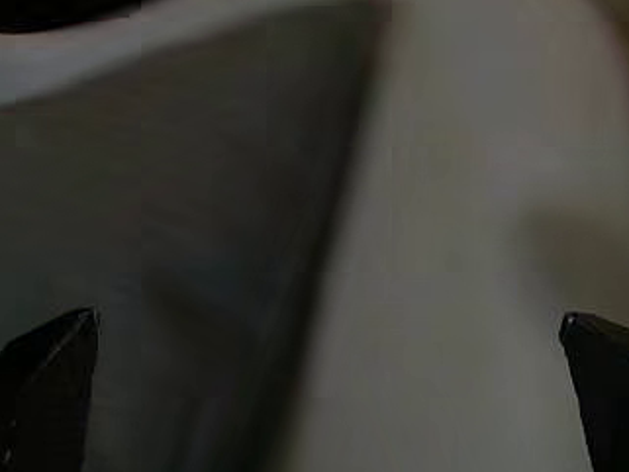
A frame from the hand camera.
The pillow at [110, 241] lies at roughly 0.301 meters from the camera.
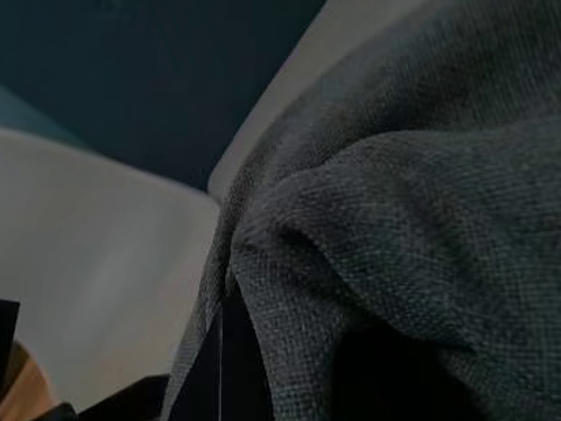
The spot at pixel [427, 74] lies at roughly 0.094 meters from the camera.
